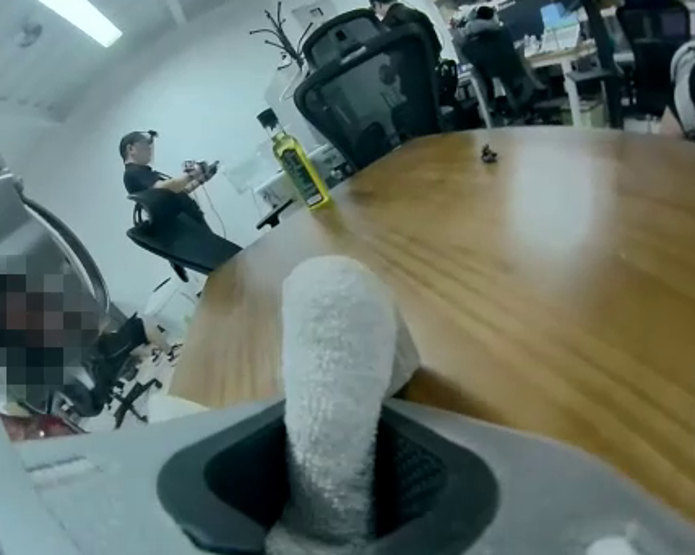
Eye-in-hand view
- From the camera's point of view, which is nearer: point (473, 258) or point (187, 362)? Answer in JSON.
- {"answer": "point (473, 258)"}
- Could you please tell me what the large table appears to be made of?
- Wood
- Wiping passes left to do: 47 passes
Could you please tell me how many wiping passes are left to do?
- There are 47 wiping passes left to do.
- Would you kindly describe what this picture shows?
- A rolled white cloth is held in a dark gripper beside a wooden table with a bottle of yellow-green liquid on it, in an office with black chairs and people in the background.
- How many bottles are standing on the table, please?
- One bottle
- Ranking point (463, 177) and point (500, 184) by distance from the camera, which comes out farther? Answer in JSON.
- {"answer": "point (463, 177)"}
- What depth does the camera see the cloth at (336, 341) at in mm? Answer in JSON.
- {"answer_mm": 75}
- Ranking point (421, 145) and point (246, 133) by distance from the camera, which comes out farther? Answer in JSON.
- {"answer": "point (246, 133)"}
